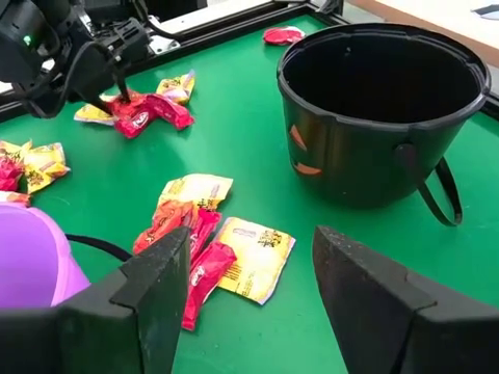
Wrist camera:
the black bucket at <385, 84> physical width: 13.7cm
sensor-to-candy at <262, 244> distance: 34.4cm
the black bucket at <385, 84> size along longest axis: 19.7cm
